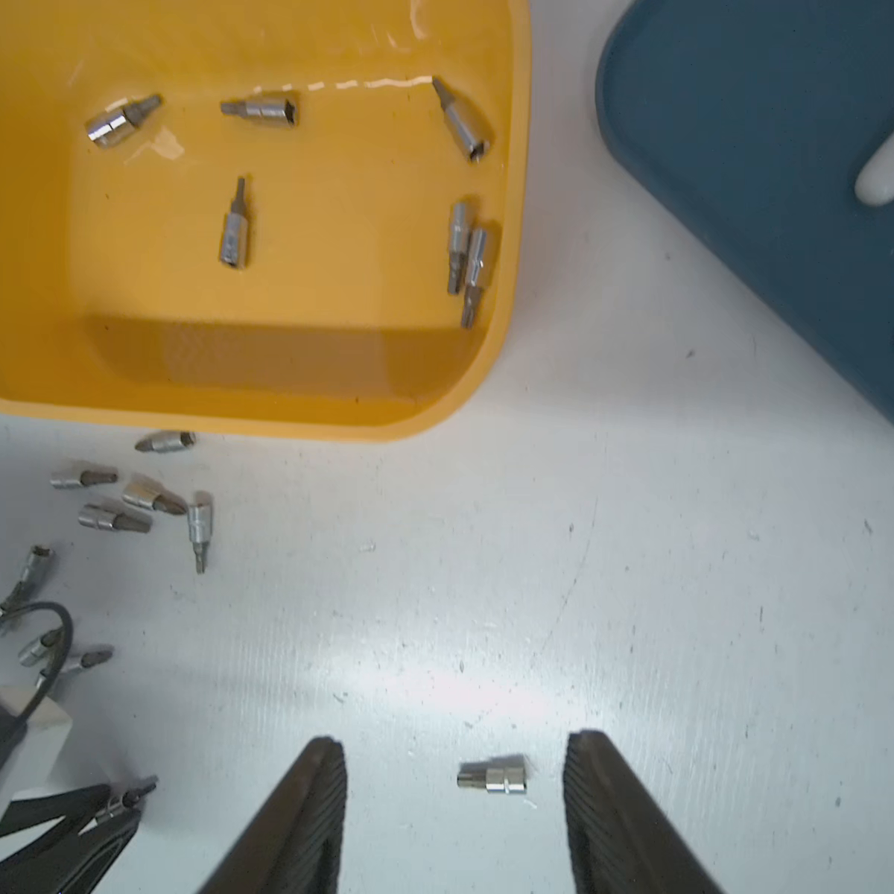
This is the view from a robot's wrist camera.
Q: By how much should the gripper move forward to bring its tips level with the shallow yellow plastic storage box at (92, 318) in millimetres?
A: Around 204 mm to go.
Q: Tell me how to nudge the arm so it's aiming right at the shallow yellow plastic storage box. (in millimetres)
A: 172 mm left and 33 mm up, roughly.
